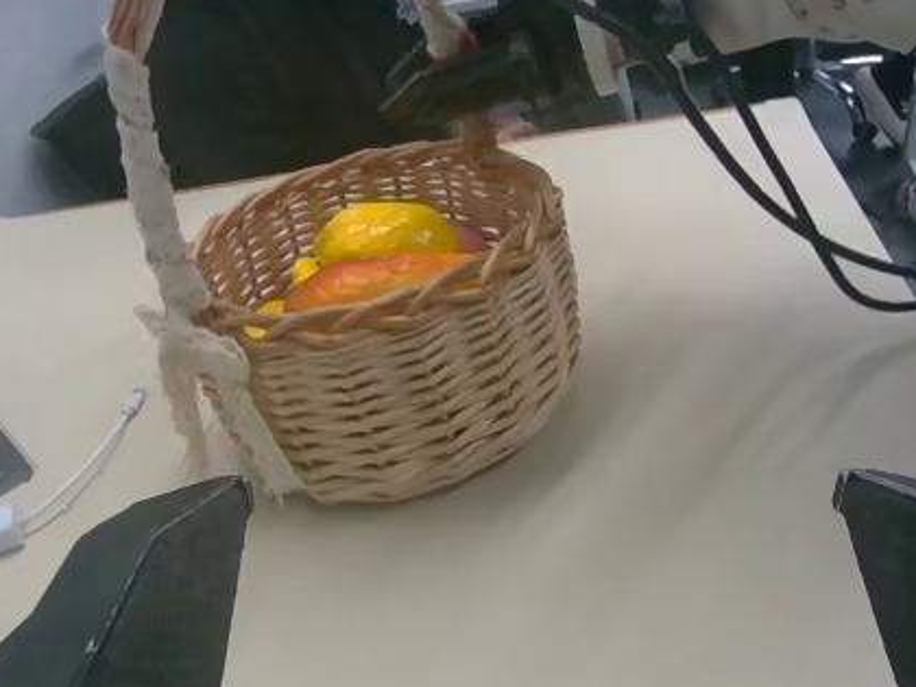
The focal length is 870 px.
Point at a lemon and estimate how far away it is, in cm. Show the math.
Position in the image: (367, 230)
Endpoints: (317, 238), (449, 221)
Apparent size = √((449 − 317)² + (238 − 221)²) = 133 px
True size ≈ 6.9 cm
Depth = focal length × true size / apparent size = 870 × 6.9 / 133 = 45.1 cm
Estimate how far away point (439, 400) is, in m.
0.37
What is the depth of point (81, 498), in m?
0.50
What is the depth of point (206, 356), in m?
0.36
